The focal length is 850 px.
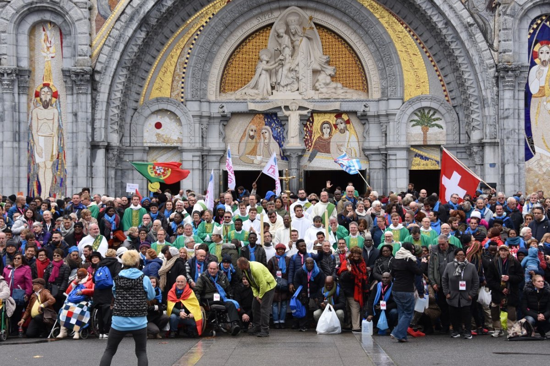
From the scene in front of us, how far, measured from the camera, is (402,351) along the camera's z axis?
14477 millimetres

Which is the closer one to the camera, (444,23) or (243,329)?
(243,329)

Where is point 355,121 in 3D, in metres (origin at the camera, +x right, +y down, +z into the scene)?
(2.87, -2.17, 30.11)

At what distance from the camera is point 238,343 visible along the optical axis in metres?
15.4

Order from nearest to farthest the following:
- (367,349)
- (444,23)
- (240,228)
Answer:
(367,349) < (240,228) < (444,23)

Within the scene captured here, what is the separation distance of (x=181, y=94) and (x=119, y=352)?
16.0m

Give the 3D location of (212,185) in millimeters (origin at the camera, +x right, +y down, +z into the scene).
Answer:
(-1656, 67, 22453)

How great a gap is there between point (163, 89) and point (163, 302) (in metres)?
13.9

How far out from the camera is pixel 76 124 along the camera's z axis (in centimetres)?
2797

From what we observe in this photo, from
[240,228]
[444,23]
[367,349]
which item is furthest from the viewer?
[444,23]

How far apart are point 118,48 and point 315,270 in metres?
13.9

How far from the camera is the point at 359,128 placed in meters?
30.1

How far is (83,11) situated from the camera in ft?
91.4

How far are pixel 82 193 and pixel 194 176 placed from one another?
24.2 ft

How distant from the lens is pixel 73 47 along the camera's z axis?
27938mm

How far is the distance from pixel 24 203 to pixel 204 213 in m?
4.97

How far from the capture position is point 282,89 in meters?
29.9

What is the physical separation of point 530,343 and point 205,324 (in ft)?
19.8

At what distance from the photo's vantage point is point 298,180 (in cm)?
2962

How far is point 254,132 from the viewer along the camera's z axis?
1185 inches

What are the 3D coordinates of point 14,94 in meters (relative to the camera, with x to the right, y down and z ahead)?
(-8.52, -2.89, 27.80)

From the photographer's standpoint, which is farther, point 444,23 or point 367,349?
point 444,23

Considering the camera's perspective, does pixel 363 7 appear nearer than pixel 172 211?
No
